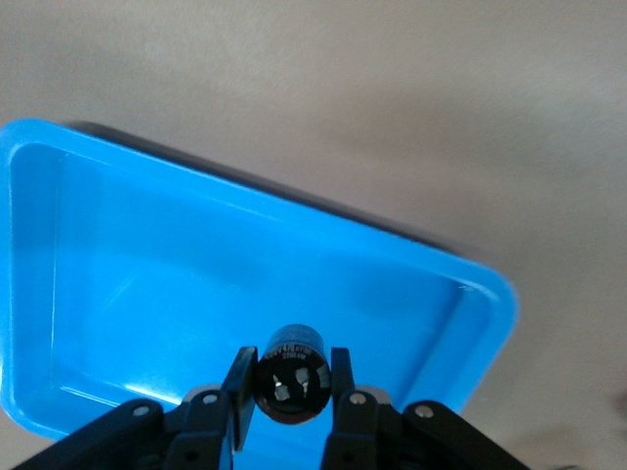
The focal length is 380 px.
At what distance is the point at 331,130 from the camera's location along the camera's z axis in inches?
9.10

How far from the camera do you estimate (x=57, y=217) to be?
26.8 cm

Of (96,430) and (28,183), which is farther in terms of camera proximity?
(28,183)

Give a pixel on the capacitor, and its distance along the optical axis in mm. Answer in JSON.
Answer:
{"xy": [291, 385], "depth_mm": 143}

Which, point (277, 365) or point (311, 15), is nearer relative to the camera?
point (277, 365)

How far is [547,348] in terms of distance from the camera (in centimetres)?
27.6

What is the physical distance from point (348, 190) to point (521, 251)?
122 mm

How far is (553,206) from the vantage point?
0.776 feet

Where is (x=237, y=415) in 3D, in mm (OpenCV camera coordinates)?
(-26, 58, 125)

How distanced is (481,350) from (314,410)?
147mm

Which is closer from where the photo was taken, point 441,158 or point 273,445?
point 441,158

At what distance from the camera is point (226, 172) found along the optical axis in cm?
24.7

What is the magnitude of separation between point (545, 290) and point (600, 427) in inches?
5.44

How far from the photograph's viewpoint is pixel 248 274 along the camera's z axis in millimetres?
273

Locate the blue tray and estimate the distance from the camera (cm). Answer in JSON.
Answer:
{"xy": [197, 265], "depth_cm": 27.4}

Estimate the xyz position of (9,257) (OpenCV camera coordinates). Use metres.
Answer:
(-0.206, 0.012, 0.252)

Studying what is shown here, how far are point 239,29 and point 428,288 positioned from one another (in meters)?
0.203

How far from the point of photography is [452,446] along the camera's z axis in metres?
0.094

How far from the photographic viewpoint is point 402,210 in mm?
246
